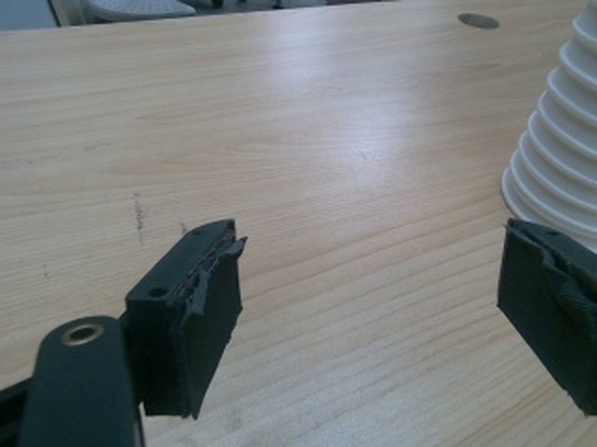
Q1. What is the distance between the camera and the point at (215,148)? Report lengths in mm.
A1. 267 millimetres

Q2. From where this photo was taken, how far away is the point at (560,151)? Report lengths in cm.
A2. 19.2 centimetres

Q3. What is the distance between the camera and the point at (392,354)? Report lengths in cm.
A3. 16.8 centimetres

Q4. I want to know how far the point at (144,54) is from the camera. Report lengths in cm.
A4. 36.1 centimetres

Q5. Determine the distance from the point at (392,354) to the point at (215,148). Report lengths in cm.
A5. 17.2 centimetres

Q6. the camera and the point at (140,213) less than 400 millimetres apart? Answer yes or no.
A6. yes

